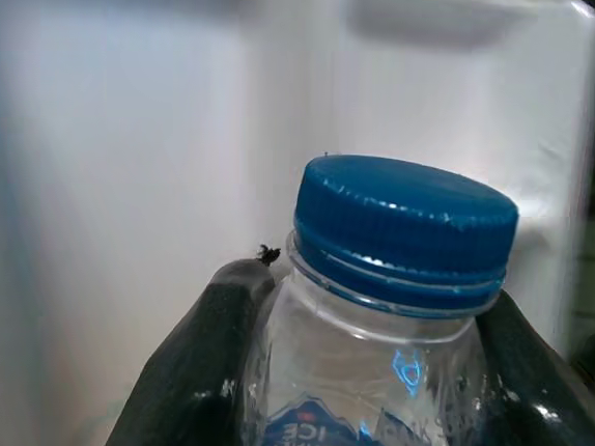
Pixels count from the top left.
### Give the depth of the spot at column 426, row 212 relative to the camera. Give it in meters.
0.055 meters

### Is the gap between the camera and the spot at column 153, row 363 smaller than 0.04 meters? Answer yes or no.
No

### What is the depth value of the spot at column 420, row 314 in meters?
0.060 meters

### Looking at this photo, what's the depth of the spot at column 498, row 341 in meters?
0.062 meters

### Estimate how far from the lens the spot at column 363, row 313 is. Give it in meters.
0.063 meters

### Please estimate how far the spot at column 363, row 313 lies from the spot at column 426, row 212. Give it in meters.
0.018 meters

